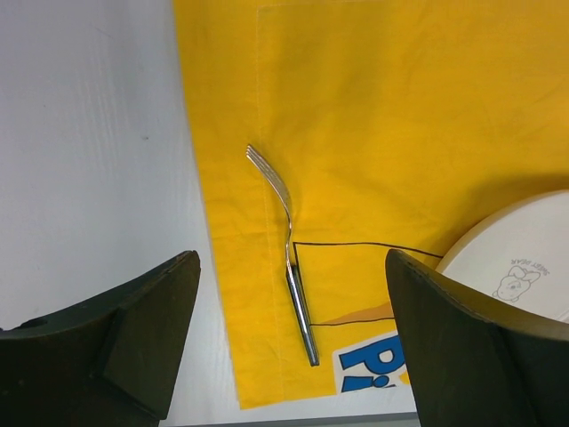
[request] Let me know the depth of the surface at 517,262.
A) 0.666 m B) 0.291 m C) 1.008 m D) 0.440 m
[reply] B
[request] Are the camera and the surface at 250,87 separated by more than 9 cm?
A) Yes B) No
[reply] A
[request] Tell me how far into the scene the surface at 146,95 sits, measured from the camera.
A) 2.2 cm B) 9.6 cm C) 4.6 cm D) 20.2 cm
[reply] D
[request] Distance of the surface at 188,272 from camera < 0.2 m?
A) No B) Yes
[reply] B
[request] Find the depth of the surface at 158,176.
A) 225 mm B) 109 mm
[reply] A
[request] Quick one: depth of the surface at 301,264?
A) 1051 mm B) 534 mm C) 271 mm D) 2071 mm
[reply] C
